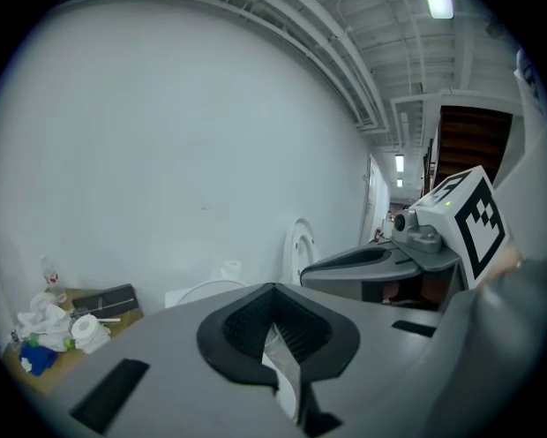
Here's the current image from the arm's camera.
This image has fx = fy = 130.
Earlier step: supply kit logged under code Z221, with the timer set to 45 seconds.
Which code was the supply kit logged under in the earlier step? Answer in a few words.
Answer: Code Z221
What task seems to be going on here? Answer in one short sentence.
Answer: Someone seems to be using hand-held grippers to clean or tidy around a toilet.
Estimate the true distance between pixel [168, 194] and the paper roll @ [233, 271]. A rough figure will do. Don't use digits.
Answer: forty-five centimetres
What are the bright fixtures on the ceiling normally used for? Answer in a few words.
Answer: Lighting the room
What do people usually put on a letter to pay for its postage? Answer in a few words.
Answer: A postage stamp
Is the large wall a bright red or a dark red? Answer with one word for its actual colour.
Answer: White
